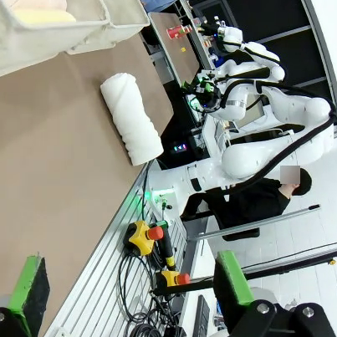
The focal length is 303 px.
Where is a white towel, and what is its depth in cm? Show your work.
Location: (131, 118)
Endpoints: (114, 75), (149, 160)
Apparent size = √((149 − 114)² + (160 − 75)²) = 92 px
True size ≈ 20.7 cm
Depth = focal length × true size ÷ apparent size = 303 × 20.7 ÷ 92 = 68.2 cm
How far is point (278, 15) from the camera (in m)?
3.461
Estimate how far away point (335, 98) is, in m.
3.544
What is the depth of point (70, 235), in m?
0.463
